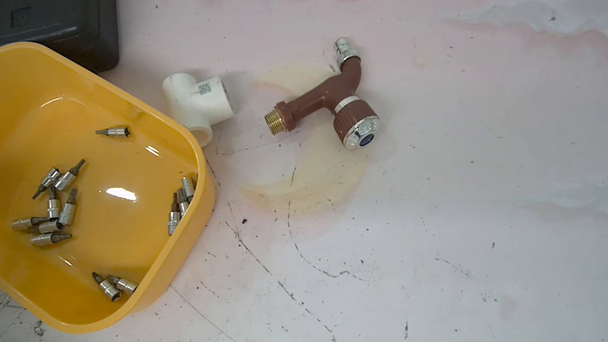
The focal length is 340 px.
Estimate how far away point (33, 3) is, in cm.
31.4
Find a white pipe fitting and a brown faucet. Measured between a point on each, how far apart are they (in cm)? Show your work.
White pipe fitting: pixel (197, 102), depth ≈ 31.1 cm
Brown faucet: pixel (357, 121), depth ≈ 29.5 cm
Difference across the image ≈ 14.4 cm
Depth difference = 31.1 - 29.5 = 1.6 cm
Distance = √(difference across the image² + depth difference²) = √(14.4² + 1.6²) = 14.5 cm
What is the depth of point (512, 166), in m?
0.316
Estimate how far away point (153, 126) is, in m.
0.305
